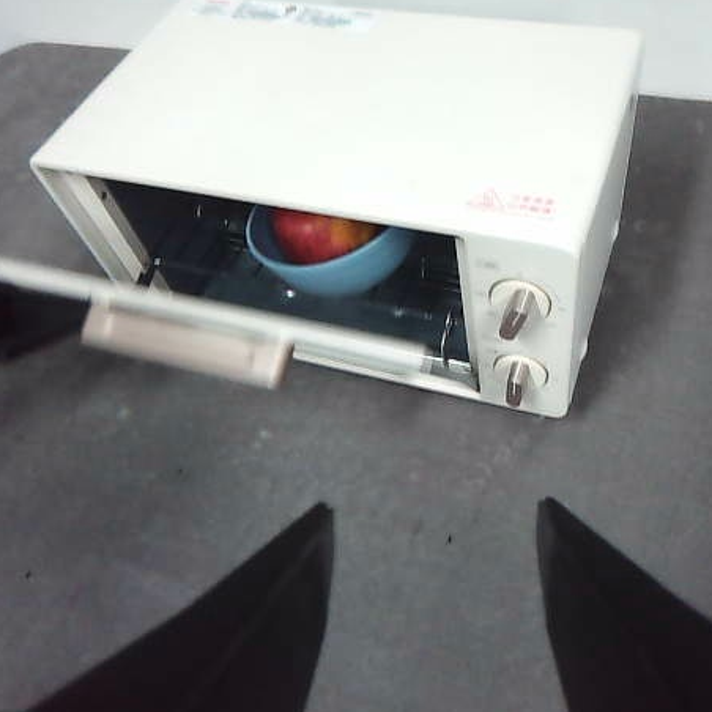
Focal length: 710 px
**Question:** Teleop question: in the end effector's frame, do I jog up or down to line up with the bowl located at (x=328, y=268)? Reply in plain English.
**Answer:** For pointing at the bowl located at (x=328, y=268), the required vertical shift in the end effector's frame is down.

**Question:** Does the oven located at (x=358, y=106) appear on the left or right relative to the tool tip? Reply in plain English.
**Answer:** The oven located at (x=358, y=106) is positioned to the gripper's left.

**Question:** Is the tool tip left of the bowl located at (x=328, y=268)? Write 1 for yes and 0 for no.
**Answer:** 0

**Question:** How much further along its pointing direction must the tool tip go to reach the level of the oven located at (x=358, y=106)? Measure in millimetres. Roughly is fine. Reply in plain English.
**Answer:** Along where the gripper points, the separation between its tips and the oven located at (x=358, y=106) is 372 millimeters.

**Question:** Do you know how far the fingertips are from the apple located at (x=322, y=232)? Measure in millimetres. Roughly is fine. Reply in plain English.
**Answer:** The straight-line distance between the gripper tips and the apple located at (x=322, y=232) is 354 millimeters.

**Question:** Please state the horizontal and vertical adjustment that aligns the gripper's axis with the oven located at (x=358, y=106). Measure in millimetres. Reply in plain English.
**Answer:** The sideways and vertical offset from the gripper's axis to the oven located at (x=358, y=106) is 46 millimeters left and 55 millimeters up.

